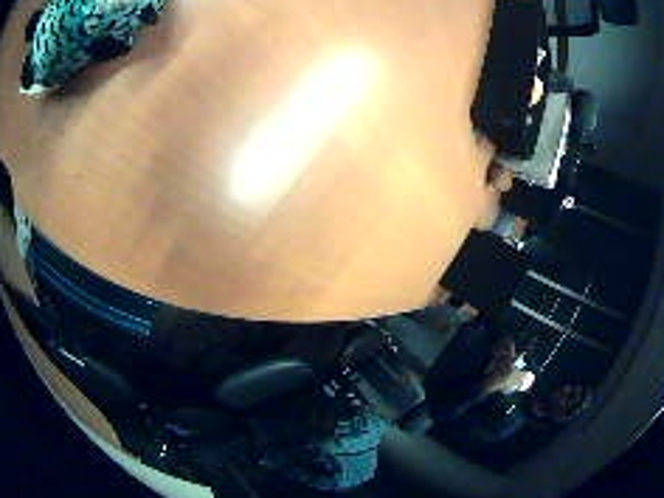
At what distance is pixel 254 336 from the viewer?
162.5 centimetres

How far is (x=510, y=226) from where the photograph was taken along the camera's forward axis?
119.8 cm

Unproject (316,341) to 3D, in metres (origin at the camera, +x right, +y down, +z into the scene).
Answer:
(-0.142, 0.808, 1.868)

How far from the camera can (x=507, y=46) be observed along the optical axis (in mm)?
217

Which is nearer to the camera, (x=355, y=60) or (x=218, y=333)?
(x=355, y=60)

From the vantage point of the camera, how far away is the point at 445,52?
0.221 metres

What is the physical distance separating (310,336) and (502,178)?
178.6cm

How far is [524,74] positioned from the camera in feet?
0.722

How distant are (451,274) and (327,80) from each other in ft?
2.755

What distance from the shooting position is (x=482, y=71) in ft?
0.958

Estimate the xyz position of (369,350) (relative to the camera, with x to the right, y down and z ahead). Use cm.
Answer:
(26.1, 78.9, 162.2)

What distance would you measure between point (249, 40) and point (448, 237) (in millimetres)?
720

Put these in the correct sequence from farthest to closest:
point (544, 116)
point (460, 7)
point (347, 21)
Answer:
1. point (544, 116)
2. point (460, 7)
3. point (347, 21)

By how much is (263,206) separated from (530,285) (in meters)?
5.984

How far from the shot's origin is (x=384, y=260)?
458 mm

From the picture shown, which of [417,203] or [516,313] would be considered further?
[516,313]

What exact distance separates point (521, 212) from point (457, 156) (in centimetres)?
76.4

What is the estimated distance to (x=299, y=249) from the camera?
0.998 ft

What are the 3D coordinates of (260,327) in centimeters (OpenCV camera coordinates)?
(-52.6, 60.8, 159.8)

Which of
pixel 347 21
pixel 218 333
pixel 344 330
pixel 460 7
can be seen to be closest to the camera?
pixel 347 21

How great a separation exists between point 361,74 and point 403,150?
151mm

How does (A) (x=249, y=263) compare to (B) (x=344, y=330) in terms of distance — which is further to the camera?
(B) (x=344, y=330)

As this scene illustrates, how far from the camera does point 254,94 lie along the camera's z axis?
155 millimetres
